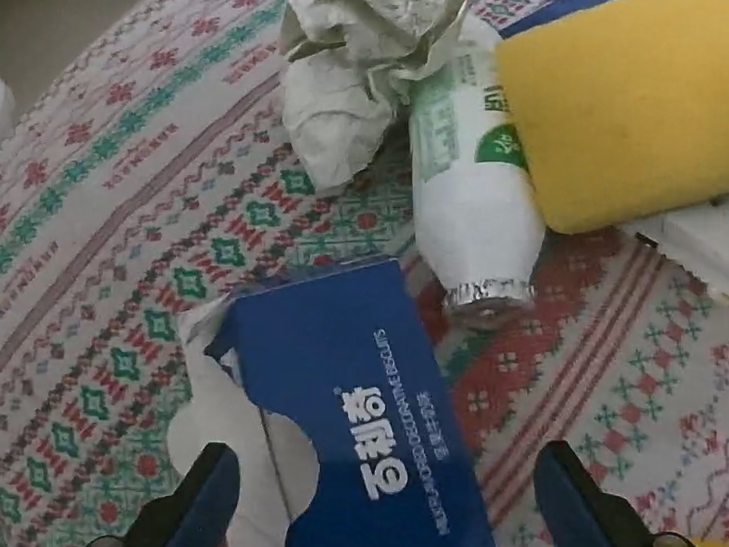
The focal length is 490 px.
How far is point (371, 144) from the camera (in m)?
0.147
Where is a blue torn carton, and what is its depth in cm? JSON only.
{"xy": [330, 349], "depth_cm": 12.5}
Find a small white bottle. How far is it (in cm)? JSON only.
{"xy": [481, 230], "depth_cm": 12.4}
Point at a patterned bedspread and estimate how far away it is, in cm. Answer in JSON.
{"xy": [28, 385], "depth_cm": 14.4}
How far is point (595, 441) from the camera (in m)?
0.134
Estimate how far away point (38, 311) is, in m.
0.154
